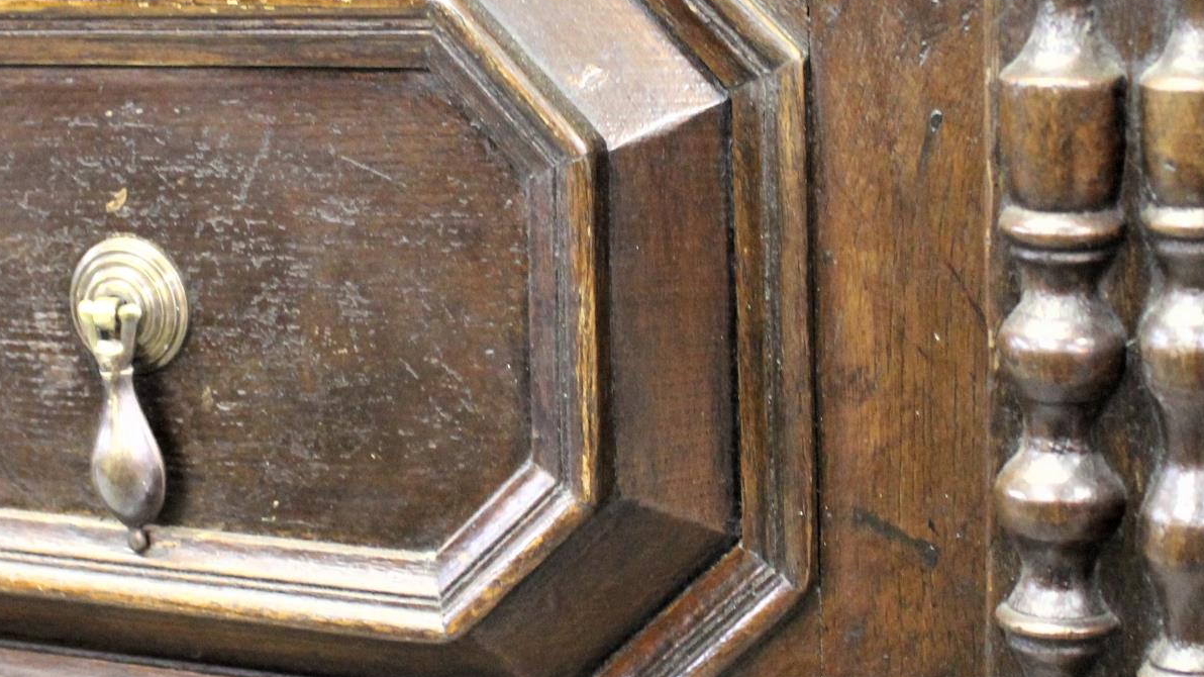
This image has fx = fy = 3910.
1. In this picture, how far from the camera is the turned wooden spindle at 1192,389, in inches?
25.5 inches
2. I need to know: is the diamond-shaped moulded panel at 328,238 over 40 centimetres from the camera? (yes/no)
yes
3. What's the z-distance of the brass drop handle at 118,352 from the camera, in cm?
75.3 centimetres
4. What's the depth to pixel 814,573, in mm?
715 millimetres
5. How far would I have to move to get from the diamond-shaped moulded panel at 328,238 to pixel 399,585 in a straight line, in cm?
6.8 centimetres
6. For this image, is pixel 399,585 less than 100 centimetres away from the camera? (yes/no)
yes
